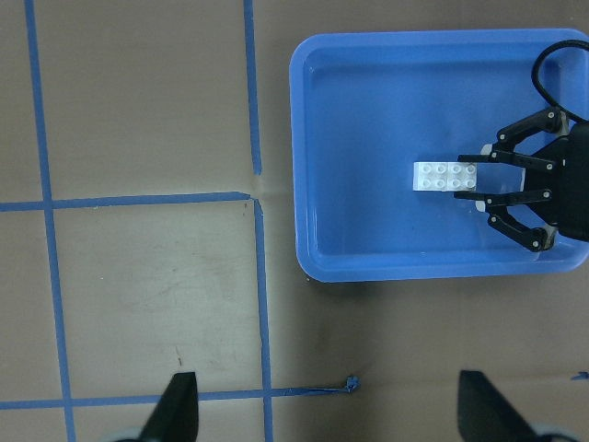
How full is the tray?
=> Nearly empty
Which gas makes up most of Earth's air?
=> Nitrogen
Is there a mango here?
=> No, there is no mango in view.
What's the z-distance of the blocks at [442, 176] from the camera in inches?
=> Approximately 18.7 in.
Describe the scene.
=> A shallow blue tray sits on a brownish-grey surface marked with strips of blue tape. Inside it is a small white studded brick, with a black robotic hand reaching in from the right. Dark, blurry gripper parts show along the bottom edge.
